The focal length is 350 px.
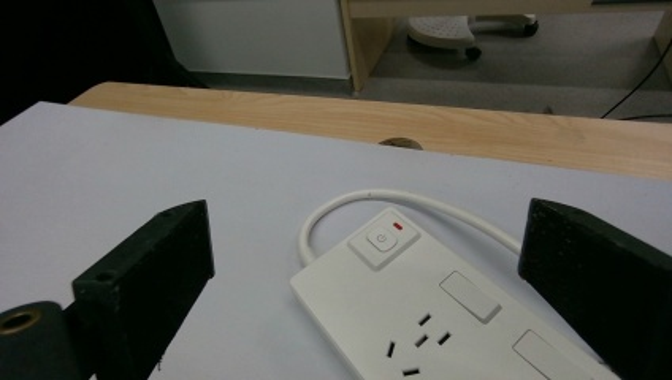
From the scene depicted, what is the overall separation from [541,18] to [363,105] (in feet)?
6.27

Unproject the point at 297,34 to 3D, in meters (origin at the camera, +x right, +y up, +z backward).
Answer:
(-0.158, 0.644, -1.420)

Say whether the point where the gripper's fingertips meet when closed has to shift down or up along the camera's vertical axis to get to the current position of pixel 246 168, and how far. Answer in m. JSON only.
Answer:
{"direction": "up", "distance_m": 0.026}

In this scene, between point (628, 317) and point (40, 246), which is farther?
point (40, 246)

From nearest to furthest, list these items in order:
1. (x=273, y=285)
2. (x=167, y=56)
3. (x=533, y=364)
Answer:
(x=533, y=364) < (x=273, y=285) < (x=167, y=56)

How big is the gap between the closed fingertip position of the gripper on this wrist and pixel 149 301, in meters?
0.07

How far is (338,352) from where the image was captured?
0.18 metres

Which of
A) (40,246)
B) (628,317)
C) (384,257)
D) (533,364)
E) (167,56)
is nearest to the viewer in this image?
(628,317)

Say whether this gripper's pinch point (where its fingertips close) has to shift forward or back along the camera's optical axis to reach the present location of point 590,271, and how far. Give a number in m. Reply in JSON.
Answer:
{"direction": "back", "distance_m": 0.037}

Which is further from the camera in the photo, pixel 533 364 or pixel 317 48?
pixel 317 48

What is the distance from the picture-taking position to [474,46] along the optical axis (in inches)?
63.02

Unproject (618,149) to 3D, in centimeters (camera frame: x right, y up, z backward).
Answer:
(24.2, 3.4, -29.2)

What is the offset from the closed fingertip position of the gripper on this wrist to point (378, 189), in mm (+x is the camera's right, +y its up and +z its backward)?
(24, 7, -157)

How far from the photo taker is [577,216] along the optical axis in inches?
3.22

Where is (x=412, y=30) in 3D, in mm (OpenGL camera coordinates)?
(378, 776, -1675)

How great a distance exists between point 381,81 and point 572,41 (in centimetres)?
90.1

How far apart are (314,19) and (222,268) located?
4.337 feet

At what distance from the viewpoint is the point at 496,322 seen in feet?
0.55

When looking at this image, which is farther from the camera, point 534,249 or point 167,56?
point 167,56

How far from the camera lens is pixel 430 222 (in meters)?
0.25

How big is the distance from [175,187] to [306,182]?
13.0cm

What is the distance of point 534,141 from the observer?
12.41 inches

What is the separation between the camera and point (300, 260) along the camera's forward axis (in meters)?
0.24

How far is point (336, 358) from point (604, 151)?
28.2cm

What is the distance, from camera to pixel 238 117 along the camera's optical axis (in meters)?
0.43

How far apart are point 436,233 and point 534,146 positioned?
0.15 m

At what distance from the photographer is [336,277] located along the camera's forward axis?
0.662ft
